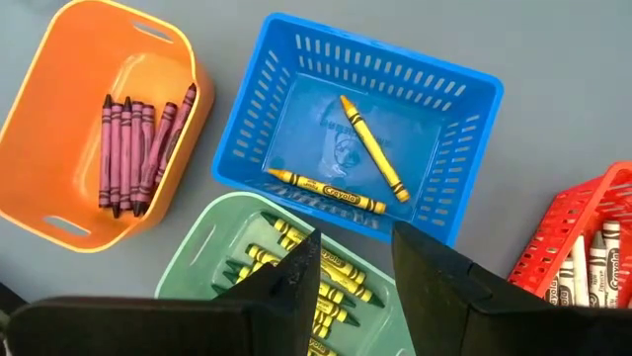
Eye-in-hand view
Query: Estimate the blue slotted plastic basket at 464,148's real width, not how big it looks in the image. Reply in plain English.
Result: Somewhere near 15.0 cm.
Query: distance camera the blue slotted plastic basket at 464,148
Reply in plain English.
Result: Close to 20.0 cm.
